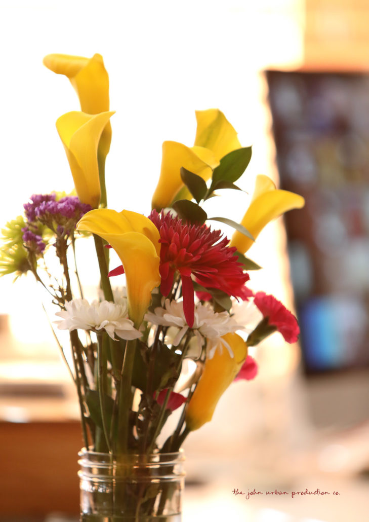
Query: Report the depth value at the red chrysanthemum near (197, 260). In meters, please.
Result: approximately 0.634 m
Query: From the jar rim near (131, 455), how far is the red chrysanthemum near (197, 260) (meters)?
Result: approximately 0.153 m
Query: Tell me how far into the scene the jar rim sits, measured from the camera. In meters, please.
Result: approximately 0.682 m
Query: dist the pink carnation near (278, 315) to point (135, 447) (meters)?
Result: approximately 0.144 m
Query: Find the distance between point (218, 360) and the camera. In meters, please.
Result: approximately 0.710 m
